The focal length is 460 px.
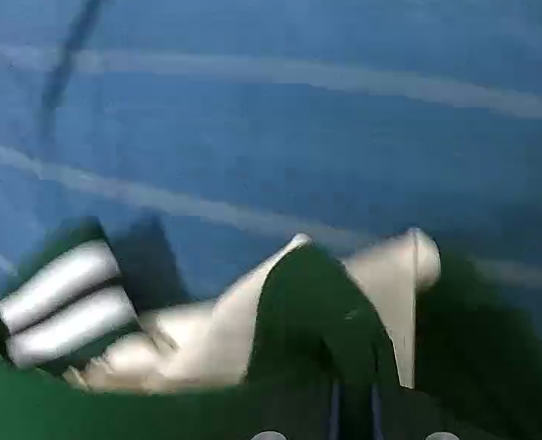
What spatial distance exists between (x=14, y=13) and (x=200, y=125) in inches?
8.33

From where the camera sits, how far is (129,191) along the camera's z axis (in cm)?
23.6

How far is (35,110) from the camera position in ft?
0.885

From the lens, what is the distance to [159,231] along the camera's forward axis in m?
0.228

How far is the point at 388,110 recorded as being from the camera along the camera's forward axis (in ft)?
0.613

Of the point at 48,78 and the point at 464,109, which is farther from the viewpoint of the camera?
the point at 48,78

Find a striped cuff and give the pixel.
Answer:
[63,305]

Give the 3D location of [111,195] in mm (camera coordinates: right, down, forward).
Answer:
(-88, -13, 241)

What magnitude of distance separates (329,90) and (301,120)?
0.71 inches

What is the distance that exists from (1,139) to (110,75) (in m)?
0.109

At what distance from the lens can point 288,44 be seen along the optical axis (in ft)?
0.670

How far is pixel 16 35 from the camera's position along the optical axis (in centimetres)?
28.5

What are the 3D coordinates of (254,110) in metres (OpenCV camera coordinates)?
(-0.009, -0.051, 0.211)

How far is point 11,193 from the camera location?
0.276 m

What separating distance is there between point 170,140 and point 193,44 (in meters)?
0.051

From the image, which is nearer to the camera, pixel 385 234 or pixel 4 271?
pixel 385 234

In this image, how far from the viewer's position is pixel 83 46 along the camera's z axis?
25.5cm
